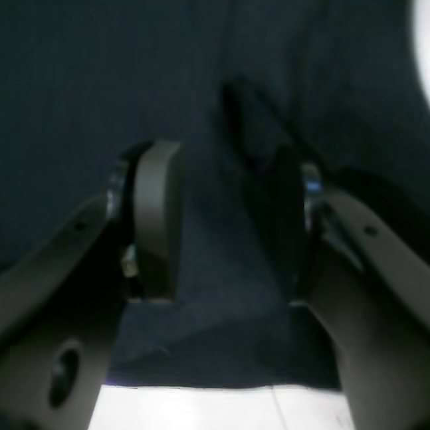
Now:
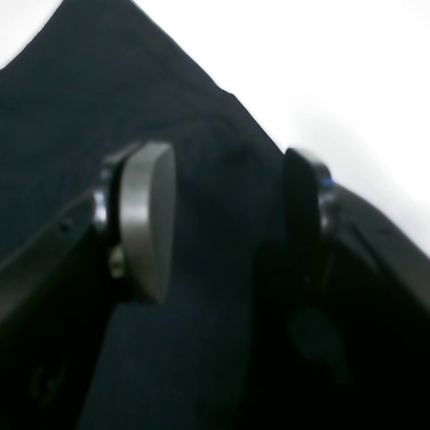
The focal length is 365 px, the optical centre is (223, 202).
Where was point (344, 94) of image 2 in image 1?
out of view
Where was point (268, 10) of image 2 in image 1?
out of view
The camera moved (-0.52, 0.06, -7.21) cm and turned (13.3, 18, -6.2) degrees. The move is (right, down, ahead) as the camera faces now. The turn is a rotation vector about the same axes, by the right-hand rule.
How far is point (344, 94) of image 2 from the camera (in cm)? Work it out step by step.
Same point in image 1: out of view, so can't triangulate
Depth ~ 22.3 cm
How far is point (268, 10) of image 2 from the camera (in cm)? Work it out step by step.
Same point in image 1: out of view, so can't triangulate
Depth ~ 24.6 cm
